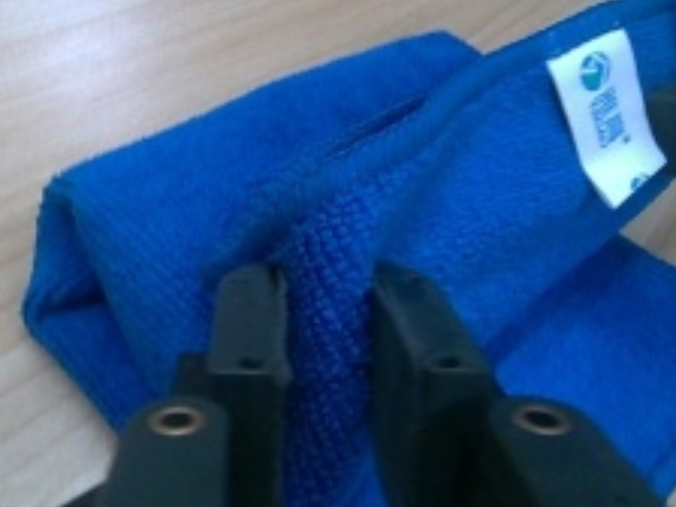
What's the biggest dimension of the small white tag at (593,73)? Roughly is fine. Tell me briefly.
Somewhere around 0.03 metres.
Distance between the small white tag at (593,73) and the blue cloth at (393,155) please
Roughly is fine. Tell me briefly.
~0.07 metres
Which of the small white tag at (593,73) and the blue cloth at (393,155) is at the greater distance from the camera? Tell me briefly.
Looks like the small white tag.
